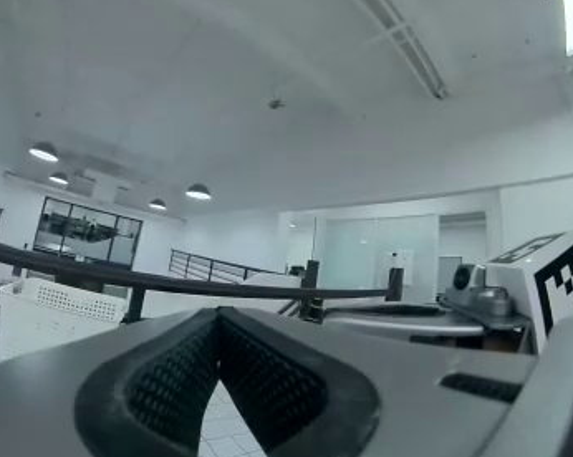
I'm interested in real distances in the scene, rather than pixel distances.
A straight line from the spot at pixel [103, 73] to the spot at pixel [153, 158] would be 9.6 ft long.
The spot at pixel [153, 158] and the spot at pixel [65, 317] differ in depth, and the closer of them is the spot at pixel [65, 317].
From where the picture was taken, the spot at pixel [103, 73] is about 8.3 ft away.
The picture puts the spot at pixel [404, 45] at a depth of 7.0 ft.
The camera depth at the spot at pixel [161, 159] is 17.6 ft.
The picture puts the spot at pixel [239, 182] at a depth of 17.5 ft.
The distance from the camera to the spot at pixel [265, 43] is 7.5 ft.
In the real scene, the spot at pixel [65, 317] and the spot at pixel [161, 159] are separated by 19.1 ft, point to point.
